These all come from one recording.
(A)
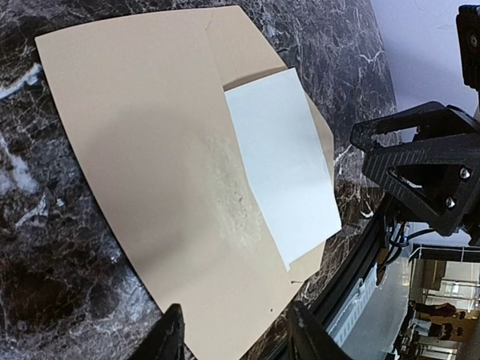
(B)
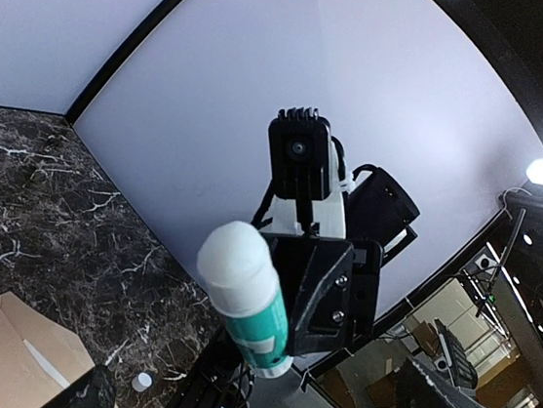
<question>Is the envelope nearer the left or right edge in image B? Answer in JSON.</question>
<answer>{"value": "left"}</answer>
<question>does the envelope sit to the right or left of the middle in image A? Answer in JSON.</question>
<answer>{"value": "left"}</answer>
